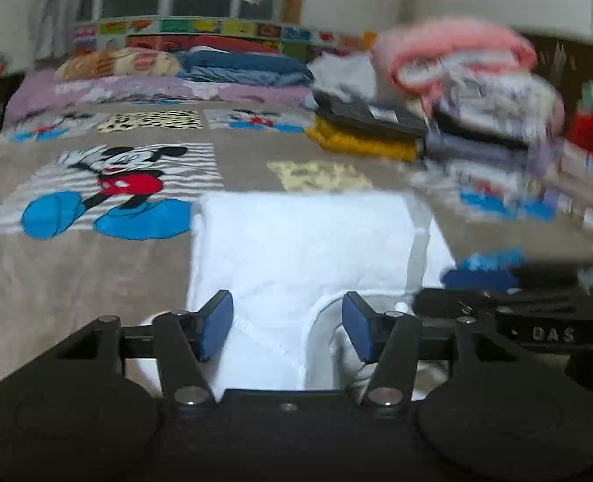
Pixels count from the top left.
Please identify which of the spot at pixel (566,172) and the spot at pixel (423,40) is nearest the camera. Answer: spot at pixel (566,172)
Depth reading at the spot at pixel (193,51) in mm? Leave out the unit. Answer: 1225
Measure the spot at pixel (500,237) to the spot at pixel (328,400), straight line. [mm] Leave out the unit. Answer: 387
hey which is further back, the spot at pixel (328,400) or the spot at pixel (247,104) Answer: spot at pixel (247,104)
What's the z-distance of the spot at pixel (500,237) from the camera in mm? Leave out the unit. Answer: 357
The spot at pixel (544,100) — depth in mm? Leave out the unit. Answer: 739
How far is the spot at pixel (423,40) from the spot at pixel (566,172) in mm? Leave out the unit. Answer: 718
